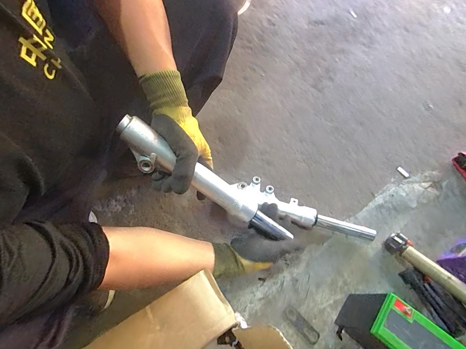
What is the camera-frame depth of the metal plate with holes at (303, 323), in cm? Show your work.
Edge pixels: (285, 308), (317, 341)
Actual size across the view ≈ 10.2 cm
Apparent size = √((317 - 285)² + (341 - 308)²) = 46 px
Focal length ≈ 240 px
Depth = focal length × actual size / apparent size = 240 × 10.2 / 46 = 53.2 cm
